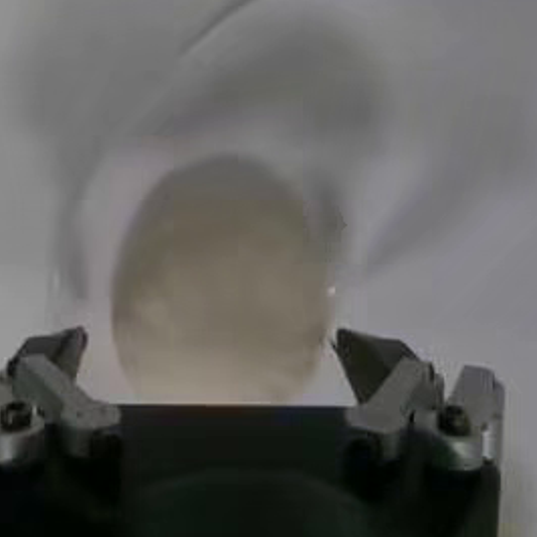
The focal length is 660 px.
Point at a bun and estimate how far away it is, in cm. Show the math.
Location: (215, 287)
Opposite edges: (116, 280), (332, 280)
Apparent span = 332 - 116 = 216 px
Real span ~ 8.3 cm
Distance = focal length * real span / apparent span = 660 * 8.3 / 216 = 25.4 cm
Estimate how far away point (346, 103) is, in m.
0.246
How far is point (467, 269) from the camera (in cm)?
25.4
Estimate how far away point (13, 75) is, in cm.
26.4
